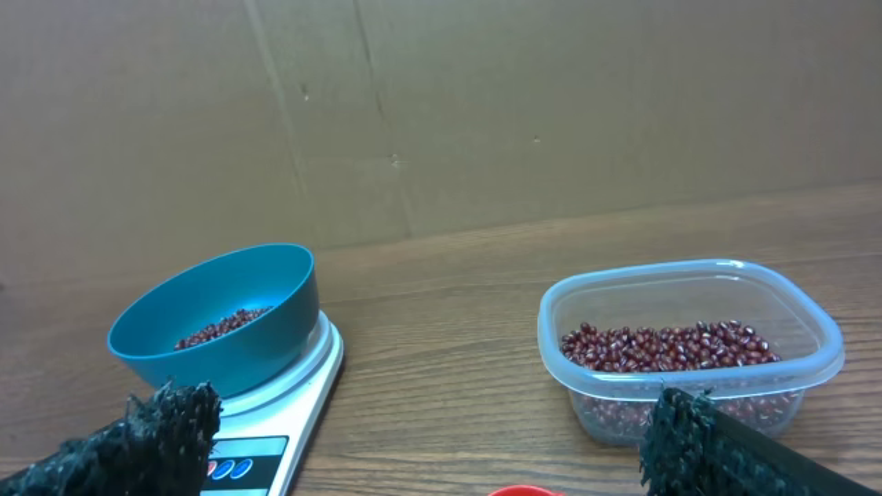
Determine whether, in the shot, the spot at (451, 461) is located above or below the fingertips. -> Below.
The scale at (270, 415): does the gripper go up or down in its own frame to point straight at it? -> Down.
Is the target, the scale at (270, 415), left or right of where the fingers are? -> Left.
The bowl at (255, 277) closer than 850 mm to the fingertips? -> Yes.
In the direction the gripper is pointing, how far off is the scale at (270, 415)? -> 0.186 m.
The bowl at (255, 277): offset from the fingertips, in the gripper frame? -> Left by 0.185 m, down by 0.144 m and forward by 0.323 m.
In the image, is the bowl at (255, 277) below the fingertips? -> No.
